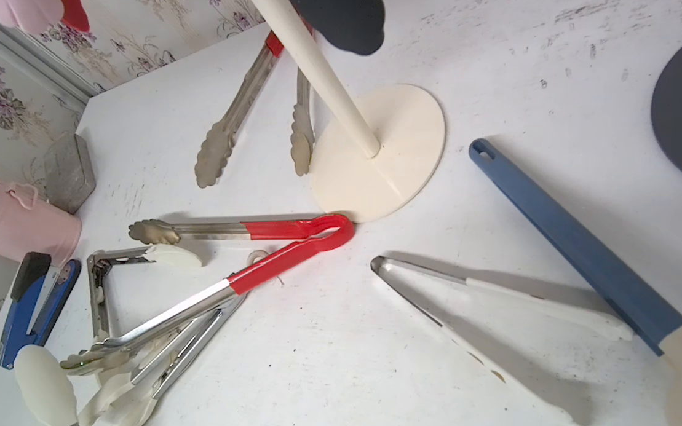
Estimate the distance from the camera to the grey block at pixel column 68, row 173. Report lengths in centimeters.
The grey block at pixel column 68, row 173 is at a depth of 67 cm.

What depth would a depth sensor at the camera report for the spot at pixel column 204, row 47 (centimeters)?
As far as I can tell, the spot at pixel column 204, row 47 is 73 cm from the camera.

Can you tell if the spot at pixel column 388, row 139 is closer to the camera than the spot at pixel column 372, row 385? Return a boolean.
false

